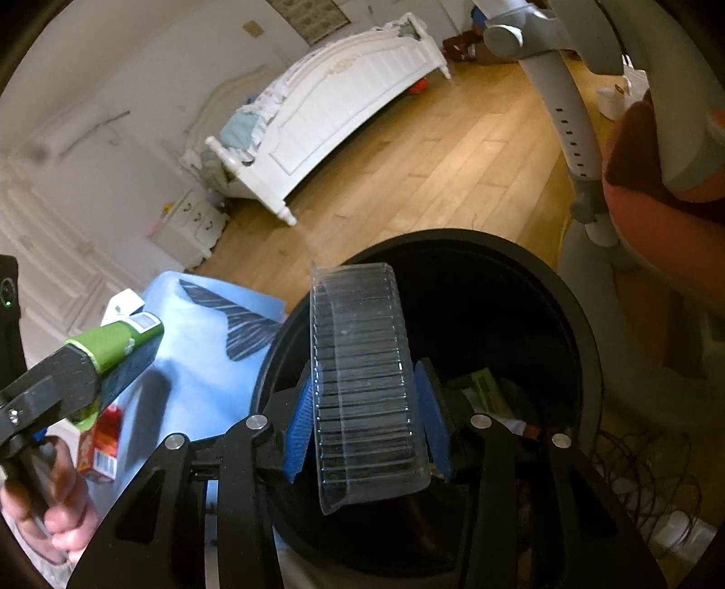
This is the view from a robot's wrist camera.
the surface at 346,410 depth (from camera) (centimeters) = 9.8
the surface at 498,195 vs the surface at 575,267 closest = surface at 575,267
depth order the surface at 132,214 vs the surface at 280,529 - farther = surface at 132,214
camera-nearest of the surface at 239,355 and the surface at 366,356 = surface at 366,356
